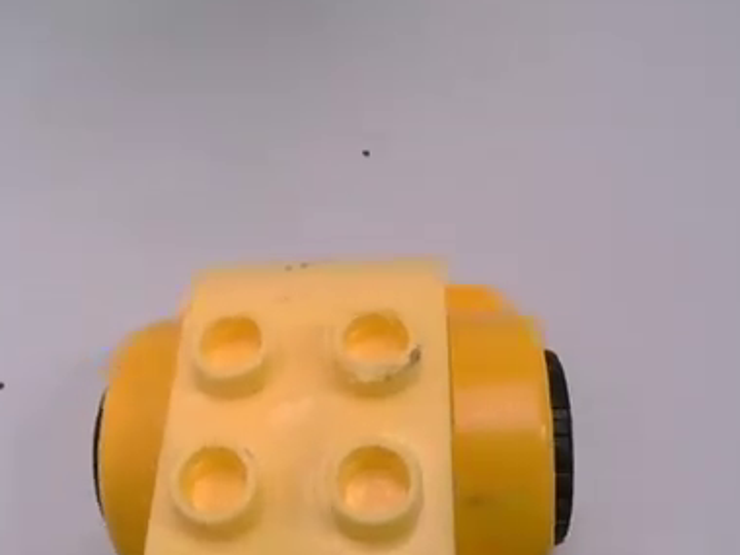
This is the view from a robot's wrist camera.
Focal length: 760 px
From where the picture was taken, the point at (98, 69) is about 7.3 in away.
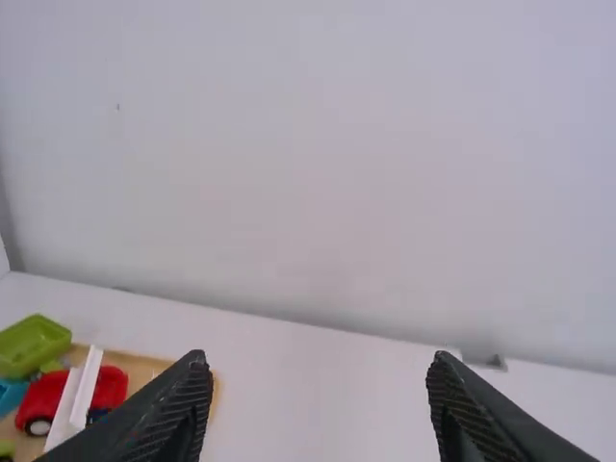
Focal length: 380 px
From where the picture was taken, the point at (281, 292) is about 23.3 in away.
